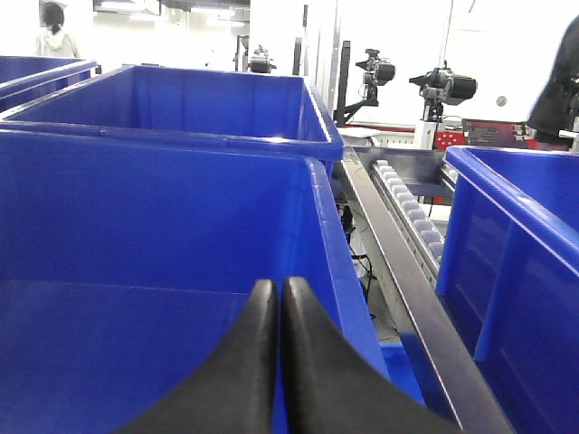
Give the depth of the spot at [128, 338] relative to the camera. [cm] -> ~40.3 centimetres
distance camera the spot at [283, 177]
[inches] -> ~16.8 inches
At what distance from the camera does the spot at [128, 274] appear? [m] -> ~0.465 metres
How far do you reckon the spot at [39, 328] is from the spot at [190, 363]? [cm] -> ~14.6 centimetres
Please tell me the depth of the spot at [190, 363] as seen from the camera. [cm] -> ~38.0 centimetres
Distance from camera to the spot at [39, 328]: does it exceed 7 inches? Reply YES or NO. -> YES
